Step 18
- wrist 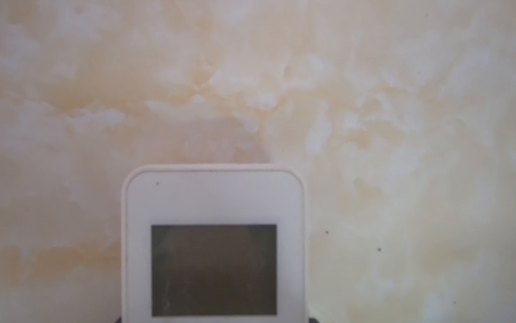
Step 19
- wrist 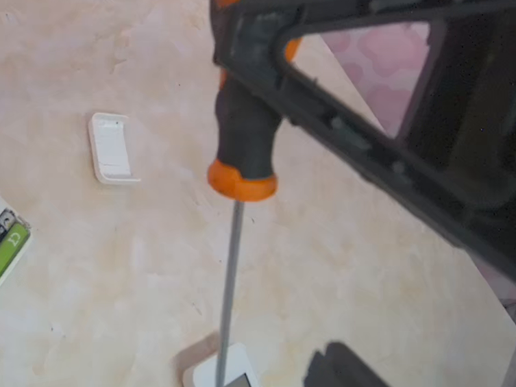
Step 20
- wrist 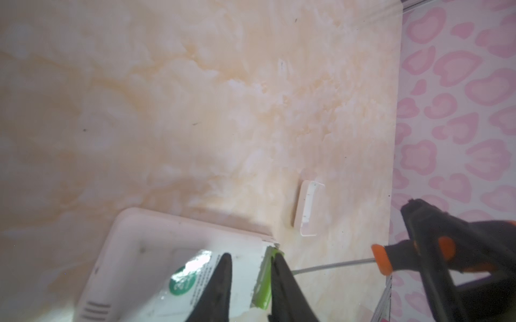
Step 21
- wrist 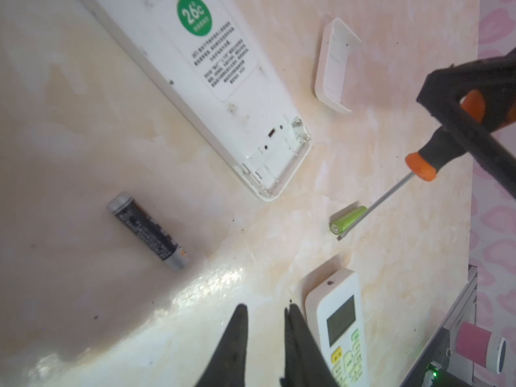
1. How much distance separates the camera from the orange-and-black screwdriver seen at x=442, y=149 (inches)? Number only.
4.6
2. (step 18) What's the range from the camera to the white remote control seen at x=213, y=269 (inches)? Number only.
3.1
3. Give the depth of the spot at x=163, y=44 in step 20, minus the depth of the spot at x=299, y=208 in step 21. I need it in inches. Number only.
-2.4
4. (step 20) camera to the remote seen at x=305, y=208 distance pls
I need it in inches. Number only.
7.8
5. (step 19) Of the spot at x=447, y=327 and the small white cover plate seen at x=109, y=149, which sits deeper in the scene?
spot at x=447, y=327
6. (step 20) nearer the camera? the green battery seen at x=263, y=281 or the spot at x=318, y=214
green battery seen at x=263, y=281
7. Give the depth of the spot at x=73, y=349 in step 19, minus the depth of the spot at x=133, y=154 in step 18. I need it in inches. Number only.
7.4
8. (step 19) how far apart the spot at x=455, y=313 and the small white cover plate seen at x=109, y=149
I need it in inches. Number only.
16.9
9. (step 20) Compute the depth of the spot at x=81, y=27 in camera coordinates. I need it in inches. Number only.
3.1
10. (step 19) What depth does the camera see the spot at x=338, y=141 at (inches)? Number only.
4.5
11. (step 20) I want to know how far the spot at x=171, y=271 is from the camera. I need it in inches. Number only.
3.7
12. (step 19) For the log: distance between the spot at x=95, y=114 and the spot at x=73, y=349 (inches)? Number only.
6.2
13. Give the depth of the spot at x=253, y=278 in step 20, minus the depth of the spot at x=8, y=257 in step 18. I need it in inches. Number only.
2.0
